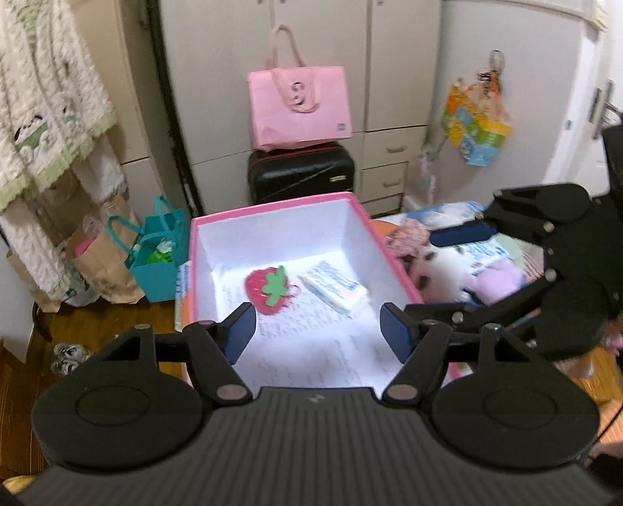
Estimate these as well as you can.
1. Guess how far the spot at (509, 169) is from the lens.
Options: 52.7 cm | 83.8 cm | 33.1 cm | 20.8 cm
83.8 cm
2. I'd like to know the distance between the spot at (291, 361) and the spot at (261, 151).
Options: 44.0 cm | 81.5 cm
81.5 cm
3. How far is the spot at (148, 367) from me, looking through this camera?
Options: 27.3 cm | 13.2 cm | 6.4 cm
6.4 cm
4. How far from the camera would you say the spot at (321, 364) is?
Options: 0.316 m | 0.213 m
0.316 m
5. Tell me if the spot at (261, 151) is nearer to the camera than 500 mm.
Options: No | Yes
No
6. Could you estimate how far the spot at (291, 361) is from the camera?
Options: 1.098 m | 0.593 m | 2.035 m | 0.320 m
0.320 m
